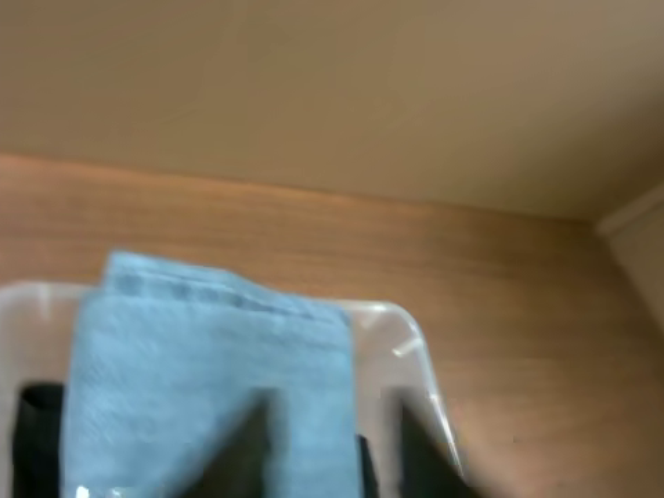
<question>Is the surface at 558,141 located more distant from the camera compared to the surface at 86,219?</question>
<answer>yes</answer>
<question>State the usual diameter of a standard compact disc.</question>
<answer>About 12 centimetres</answer>
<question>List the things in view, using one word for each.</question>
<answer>Fabric, bin, table, wall, gripper</answer>
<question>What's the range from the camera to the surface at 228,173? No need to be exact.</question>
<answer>Maybe 52 cm.</answer>
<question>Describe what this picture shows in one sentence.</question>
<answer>A blurry view of a folded piece of light blue fabric in a clear plastic container on a brown wood-grain surface, with a plain beige-brown surface behind it and dark gripper fingers at the bottom edge.</answer>
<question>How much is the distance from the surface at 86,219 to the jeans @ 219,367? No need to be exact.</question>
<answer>27 cm</answer>
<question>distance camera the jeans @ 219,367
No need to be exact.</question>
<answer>Around 25 cm.</answer>
